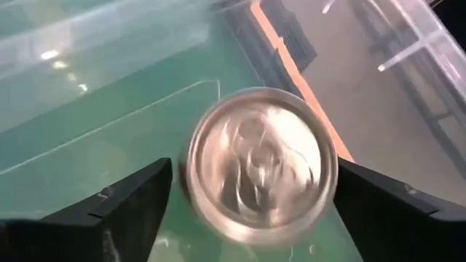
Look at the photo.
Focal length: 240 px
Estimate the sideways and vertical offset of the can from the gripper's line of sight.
0.001 meters right, then 0.007 meters up.
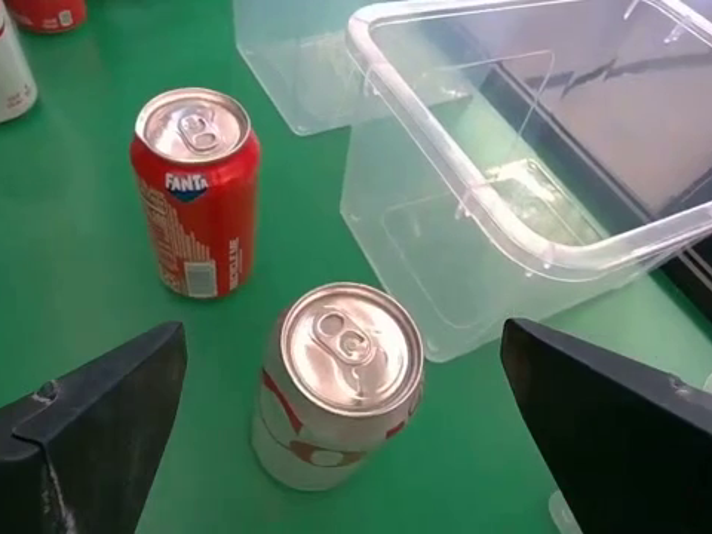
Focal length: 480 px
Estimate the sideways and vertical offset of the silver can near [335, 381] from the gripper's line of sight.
0.002 meters left, then 0.044 meters down.
